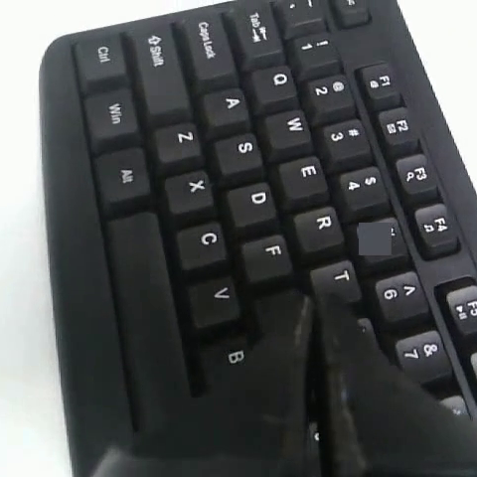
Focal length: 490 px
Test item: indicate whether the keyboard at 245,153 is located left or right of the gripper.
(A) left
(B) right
(A)
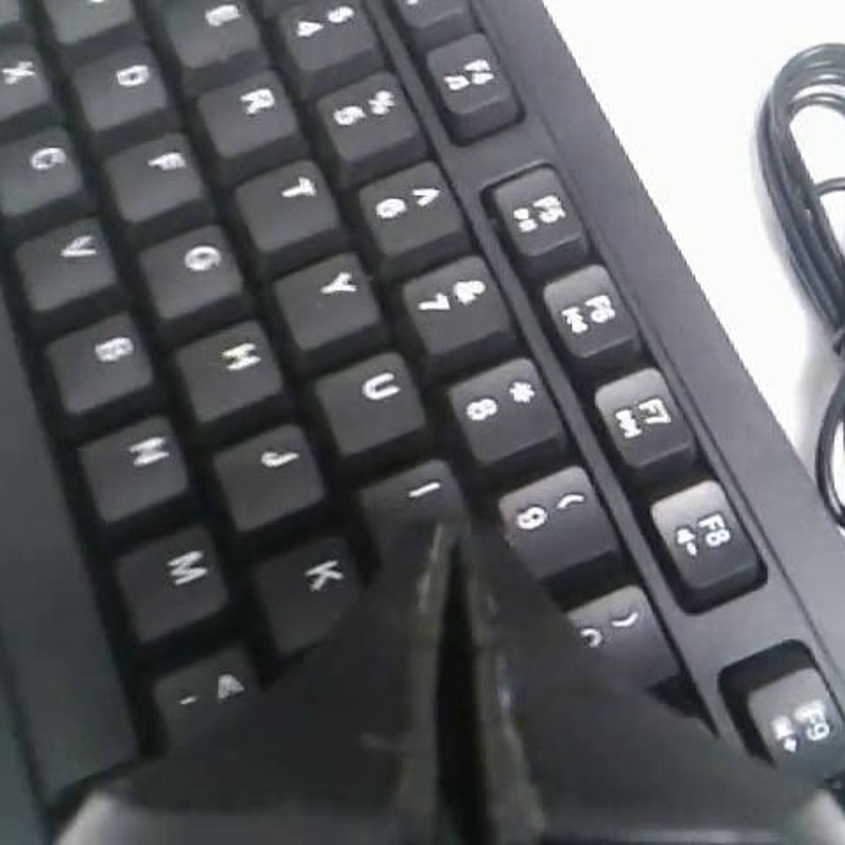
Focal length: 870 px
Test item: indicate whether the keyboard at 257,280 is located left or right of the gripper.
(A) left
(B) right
(A)
